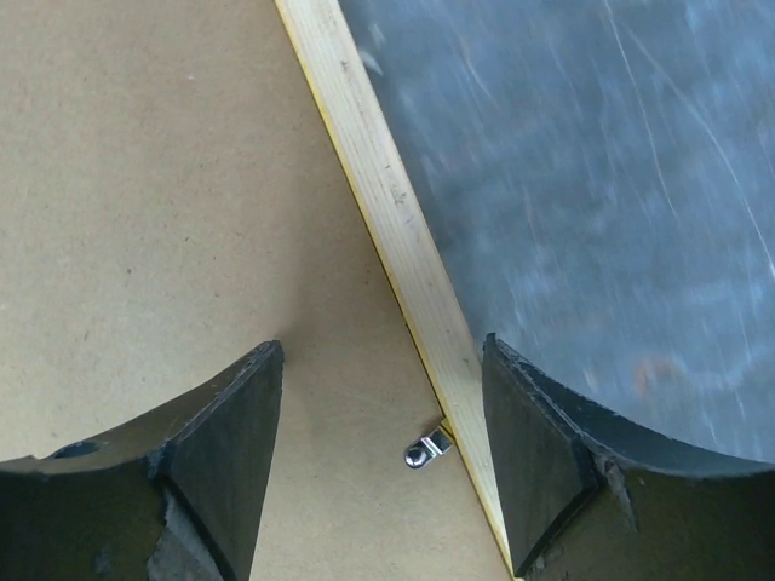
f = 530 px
sideways alignment to the metal clip at pixel 431,444: 1.7cm to the right
